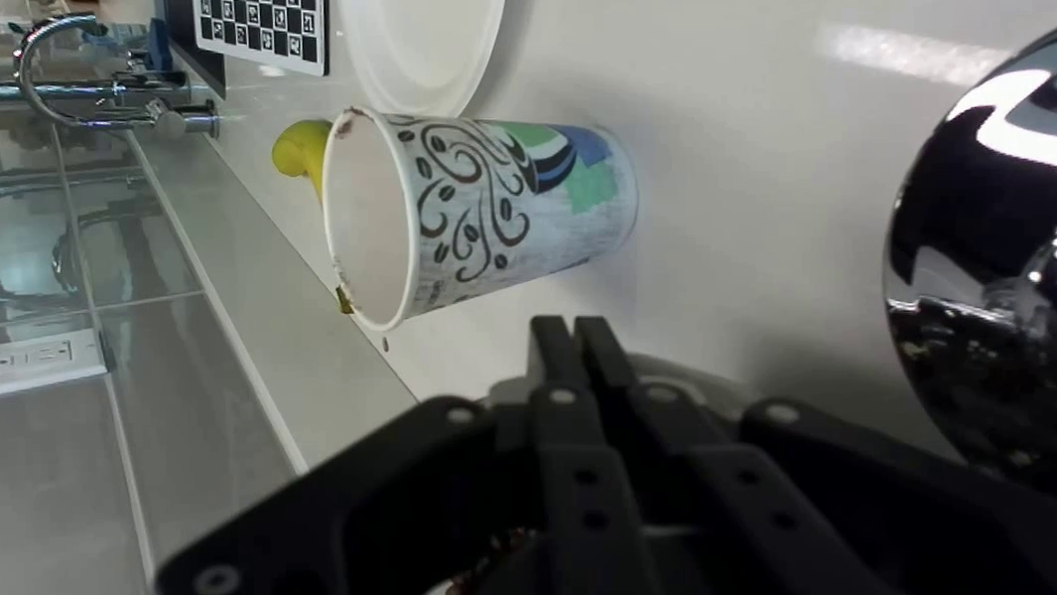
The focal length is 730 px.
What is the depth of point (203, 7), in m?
0.676
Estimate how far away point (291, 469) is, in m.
0.470
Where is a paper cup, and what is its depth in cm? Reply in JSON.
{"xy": [470, 204], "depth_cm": 25.4}
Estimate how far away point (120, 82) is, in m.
1.075
